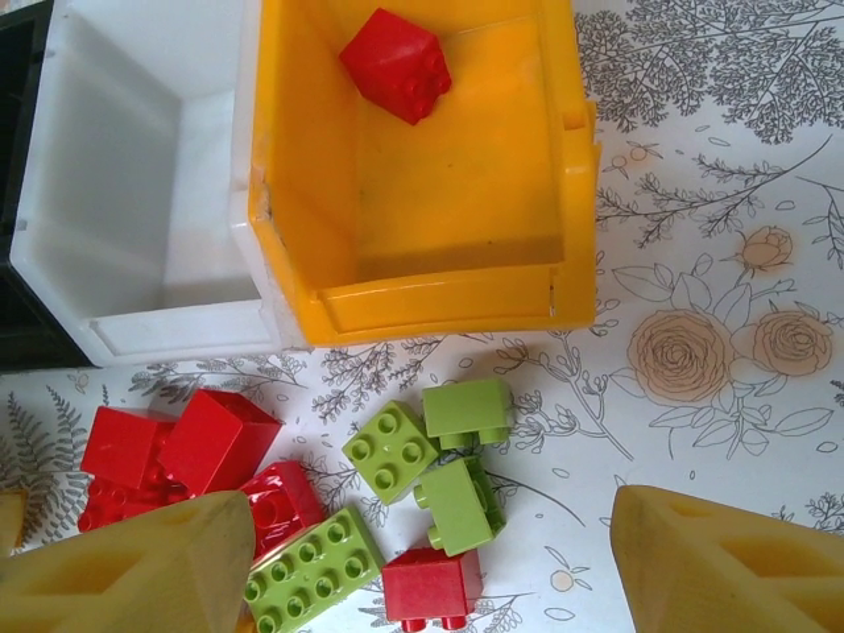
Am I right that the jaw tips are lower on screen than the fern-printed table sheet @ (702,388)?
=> yes
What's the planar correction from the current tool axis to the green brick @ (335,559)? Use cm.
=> left 4.0 centimeters, then down 11.8 centimeters
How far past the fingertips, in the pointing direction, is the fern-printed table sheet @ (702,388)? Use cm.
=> 10.4 centimeters
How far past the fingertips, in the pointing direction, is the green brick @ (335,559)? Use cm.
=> 8.8 centimeters
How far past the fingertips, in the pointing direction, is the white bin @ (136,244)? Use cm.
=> 19.6 centimeters
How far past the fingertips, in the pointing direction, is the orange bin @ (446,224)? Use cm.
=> 17.4 centimeters
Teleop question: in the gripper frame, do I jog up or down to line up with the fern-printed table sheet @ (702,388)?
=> down
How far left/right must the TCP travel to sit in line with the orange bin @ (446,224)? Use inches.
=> right 0.4 inches
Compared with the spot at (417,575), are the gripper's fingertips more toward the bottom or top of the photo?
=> top
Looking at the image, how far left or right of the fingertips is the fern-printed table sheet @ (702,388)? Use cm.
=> right 11.1 centimeters
